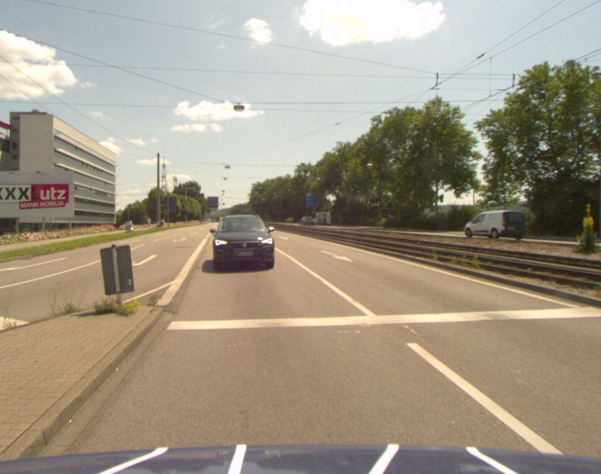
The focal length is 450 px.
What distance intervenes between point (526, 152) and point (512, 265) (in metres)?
26.8

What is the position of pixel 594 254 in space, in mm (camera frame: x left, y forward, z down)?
(-11267, 19414, 635)

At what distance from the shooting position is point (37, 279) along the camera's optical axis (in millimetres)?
12170

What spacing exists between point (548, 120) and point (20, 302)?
3984 centimetres

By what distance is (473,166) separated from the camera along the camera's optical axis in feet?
185

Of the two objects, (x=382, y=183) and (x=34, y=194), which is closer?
(x=34, y=194)

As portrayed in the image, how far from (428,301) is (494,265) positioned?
29.1ft

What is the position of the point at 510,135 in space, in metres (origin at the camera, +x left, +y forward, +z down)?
(-17.59, 41.27, -8.85)

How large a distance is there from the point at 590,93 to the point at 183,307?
40.6 m

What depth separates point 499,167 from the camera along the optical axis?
4237cm

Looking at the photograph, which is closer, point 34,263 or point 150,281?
point 150,281

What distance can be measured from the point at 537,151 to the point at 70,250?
3650 centimetres

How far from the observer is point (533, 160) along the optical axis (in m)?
39.5

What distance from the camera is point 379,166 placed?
68.4 m

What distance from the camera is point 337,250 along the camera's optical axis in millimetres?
19383

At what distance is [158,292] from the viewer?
9.86m

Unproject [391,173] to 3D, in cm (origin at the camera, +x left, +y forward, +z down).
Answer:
(-1209, 6507, -899)

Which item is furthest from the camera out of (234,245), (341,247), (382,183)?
(382,183)

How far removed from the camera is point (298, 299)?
874 cm

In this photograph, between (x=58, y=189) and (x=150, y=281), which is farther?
(x=58, y=189)

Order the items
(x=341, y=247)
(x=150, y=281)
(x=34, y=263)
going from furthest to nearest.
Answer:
(x=341, y=247), (x=34, y=263), (x=150, y=281)

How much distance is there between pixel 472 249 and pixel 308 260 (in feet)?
33.9

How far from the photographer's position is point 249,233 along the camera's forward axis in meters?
14.0
